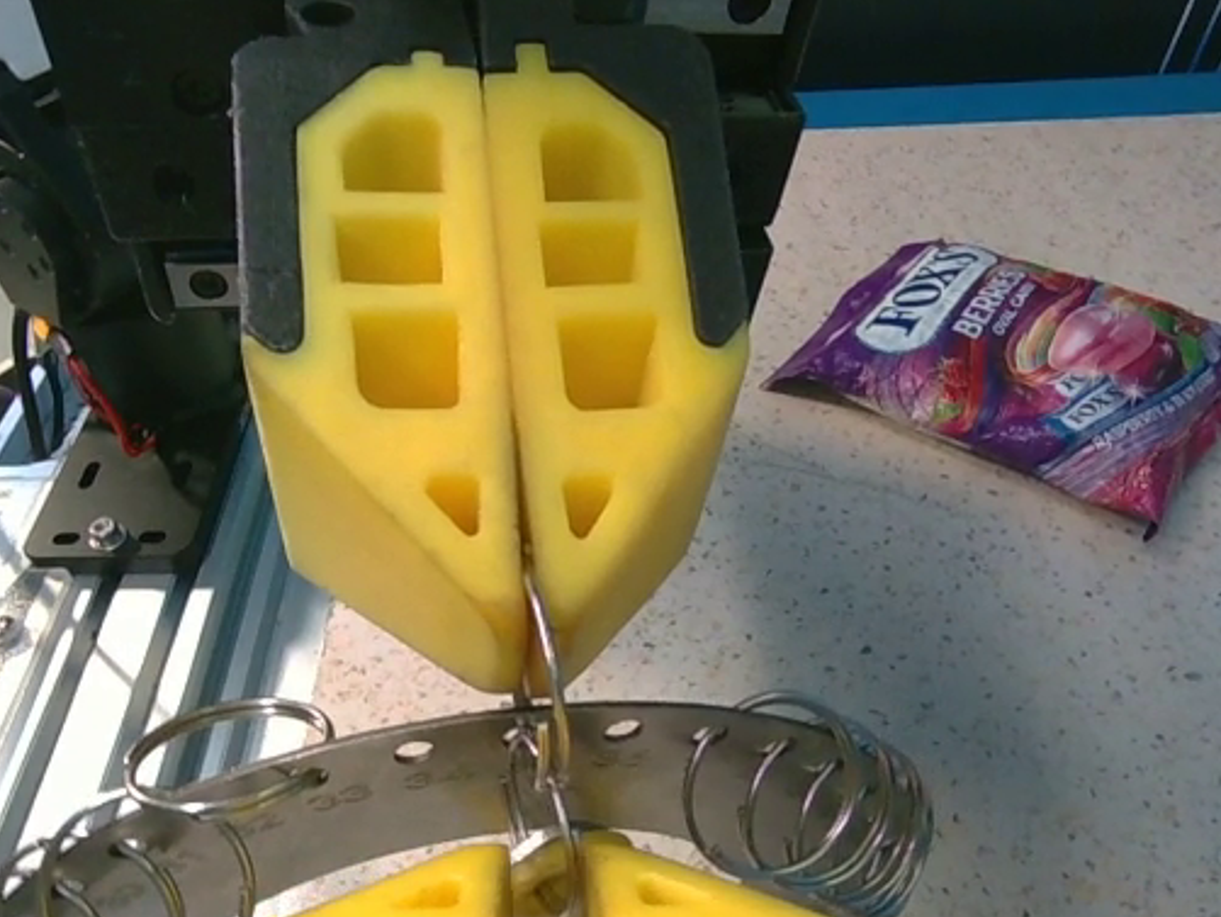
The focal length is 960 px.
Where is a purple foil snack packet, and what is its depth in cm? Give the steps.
Position in the image: (1078, 383)
Opposite edges: (841, 300), (1216, 434)
Apparent size = √((1216 - 841)² + (434 - 300)²) = 398 px
True size ≈ 16.1 cm
Distance from the camera = focal length × true size / apparent size = 960 × 16.1 / 398 = 38.8 cm
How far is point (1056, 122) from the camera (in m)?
0.57
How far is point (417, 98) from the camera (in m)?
0.10
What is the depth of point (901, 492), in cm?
37.4
